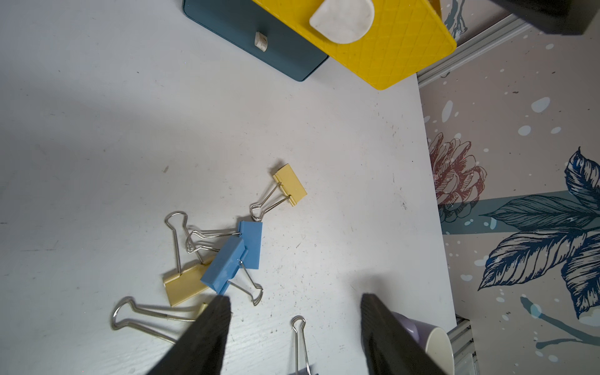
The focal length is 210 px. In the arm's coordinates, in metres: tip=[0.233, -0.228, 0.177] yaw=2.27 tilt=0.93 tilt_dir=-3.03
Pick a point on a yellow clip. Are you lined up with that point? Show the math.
Yellow clip: pixel (184, 287)
Where the gripper would land if it went straight down: (208, 270)
Offset right in the image ≈ -0.018 m
Offset up in the image ≈ -0.014 m
Image right, in the arm's axes = (cos(yaw), sin(yaw)) = (cos(2.27), sin(2.27)) = (-0.644, 0.765)
Image up, in the arm's axes = (-sin(yaw), cos(yaw)) = (-0.765, -0.644)
Move = offset right * image right + offset up * image up = -0.018 * (-0.644, 0.765) + (-0.014) * (-0.765, -0.644) = (0.022, -0.005) m
Goal = tip + move = (0.233, -0.228) + (0.022, -0.005) = (0.255, -0.233) m
Distance to move = sqrt(0.022^2 + (-0.005)^2) = 0.023 m
Lined up (within 0.02 m)? 0.023 >= 0.02, so no
